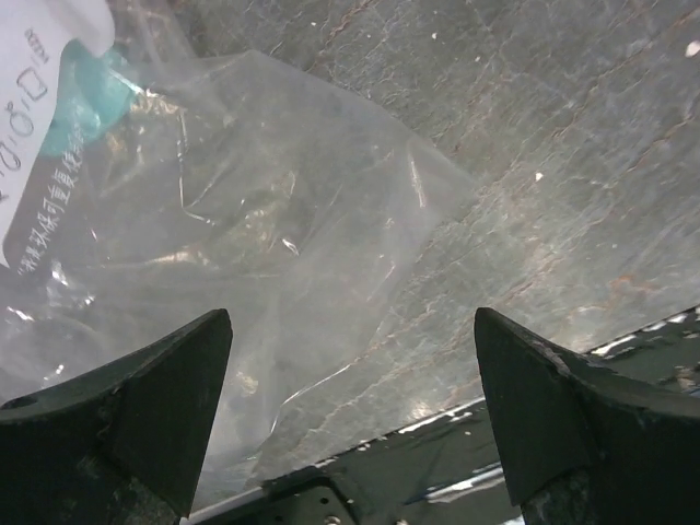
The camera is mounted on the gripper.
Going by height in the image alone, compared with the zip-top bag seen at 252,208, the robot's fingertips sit lower.
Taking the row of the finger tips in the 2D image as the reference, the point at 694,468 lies below it.
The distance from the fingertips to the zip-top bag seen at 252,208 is 12.9cm.
